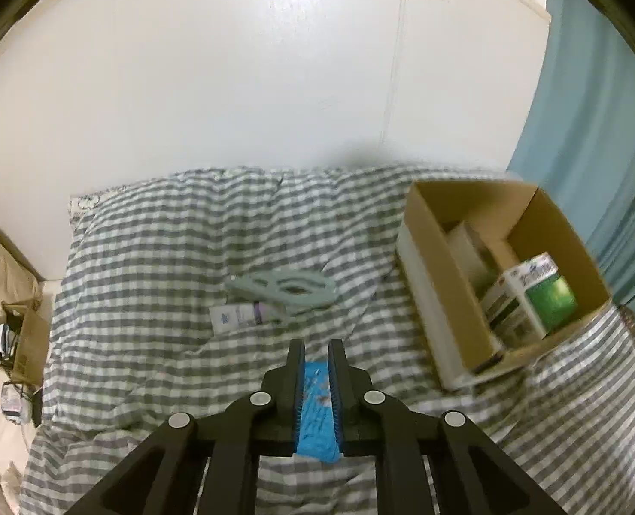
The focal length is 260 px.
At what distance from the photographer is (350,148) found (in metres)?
0.41

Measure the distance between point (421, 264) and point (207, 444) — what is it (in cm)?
23.5

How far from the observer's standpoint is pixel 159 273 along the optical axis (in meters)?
0.27

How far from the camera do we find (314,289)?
0.30 metres

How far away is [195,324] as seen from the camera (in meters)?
0.27

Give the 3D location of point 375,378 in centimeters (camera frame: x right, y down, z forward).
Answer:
(5.5, 11.4, 22.9)

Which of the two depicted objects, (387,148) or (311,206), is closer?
(311,206)

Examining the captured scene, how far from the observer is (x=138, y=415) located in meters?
0.18

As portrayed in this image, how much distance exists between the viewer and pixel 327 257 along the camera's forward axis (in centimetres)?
32.6

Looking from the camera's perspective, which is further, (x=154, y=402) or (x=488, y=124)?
(x=488, y=124)

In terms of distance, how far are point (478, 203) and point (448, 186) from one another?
0.06 meters

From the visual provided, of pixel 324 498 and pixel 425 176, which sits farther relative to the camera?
pixel 425 176

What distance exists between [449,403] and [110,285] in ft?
1.23

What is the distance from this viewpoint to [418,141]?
0.41 meters

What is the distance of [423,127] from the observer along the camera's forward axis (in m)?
0.39

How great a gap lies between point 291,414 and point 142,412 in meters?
0.22

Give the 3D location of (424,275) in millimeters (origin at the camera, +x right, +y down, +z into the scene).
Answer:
(101, 15, 238)
